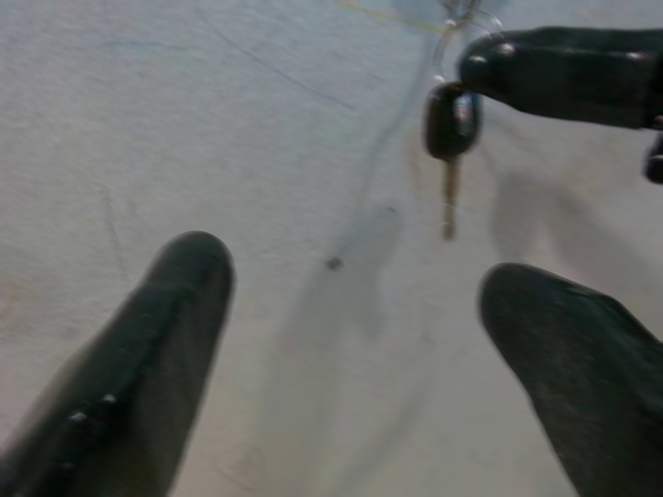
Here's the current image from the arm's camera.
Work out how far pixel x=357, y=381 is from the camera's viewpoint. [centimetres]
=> about 25.0 cm
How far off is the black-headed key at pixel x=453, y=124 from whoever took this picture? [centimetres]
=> about 18.3 cm
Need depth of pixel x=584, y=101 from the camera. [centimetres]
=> about 13.0 cm
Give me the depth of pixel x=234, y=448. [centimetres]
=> about 24.8 cm
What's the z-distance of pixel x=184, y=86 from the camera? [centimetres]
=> about 17.4 cm
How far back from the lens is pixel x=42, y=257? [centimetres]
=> about 18.7 cm
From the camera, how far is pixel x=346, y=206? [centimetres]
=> about 20.9 cm
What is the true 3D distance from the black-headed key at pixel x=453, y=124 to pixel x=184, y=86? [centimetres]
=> about 11.5 cm
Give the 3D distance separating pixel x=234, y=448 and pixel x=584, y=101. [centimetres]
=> about 24.5 cm
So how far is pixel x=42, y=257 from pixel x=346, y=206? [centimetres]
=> about 14.0 cm
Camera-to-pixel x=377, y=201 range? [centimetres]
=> about 21.1 cm
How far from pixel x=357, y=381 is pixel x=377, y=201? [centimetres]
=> about 11.0 cm
